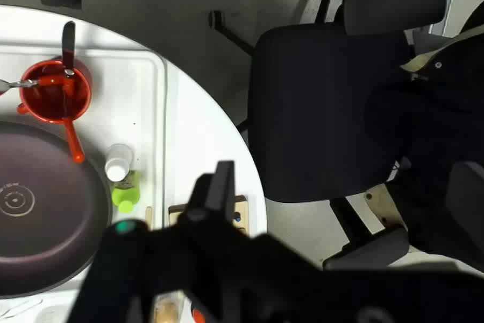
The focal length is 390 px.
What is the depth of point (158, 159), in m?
0.685
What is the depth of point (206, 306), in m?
0.110
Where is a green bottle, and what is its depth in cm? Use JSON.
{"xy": [128, 191], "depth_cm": 60.5}
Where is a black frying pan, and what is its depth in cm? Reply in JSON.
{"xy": [13, 204], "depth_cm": 64.9}
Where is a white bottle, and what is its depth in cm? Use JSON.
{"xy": [119, 164], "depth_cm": 61.6}
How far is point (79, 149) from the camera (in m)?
0.507
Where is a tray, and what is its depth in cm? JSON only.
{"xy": [123, 92], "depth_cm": 64.8}
